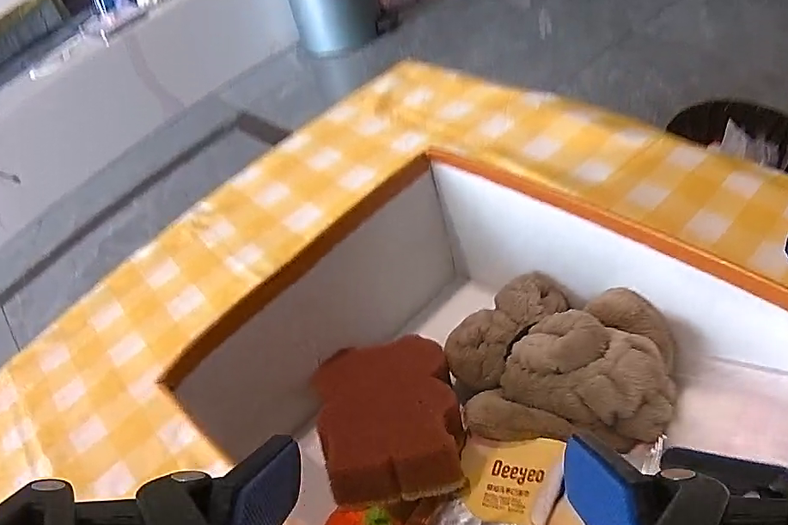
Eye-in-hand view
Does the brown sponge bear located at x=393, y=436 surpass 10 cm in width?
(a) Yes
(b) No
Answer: b
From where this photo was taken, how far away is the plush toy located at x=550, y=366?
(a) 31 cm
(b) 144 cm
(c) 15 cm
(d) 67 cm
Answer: a
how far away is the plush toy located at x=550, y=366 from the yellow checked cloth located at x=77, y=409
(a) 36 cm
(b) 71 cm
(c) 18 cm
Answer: a
